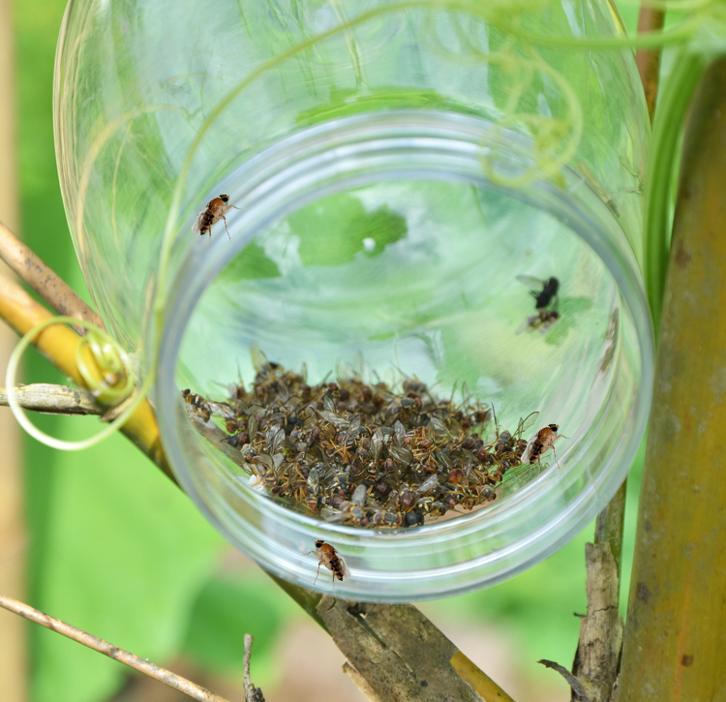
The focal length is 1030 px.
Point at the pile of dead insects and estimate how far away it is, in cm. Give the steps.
Position in the image: (360, 446)
Endpoints: (189, 409), (517, 464)
Size in the image = √((517 - 189)² + (464 - 409)²) = 333 px
Real size ≈ 5.9 cm
Distance = focal length · real size / size in the image = 1030 · 5.9 / 333 = 18.2 cm
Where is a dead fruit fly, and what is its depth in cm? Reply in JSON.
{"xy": [213, 215], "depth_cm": 15.3}
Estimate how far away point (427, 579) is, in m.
0.165
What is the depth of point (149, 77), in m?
0.162
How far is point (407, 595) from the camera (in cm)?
16.1
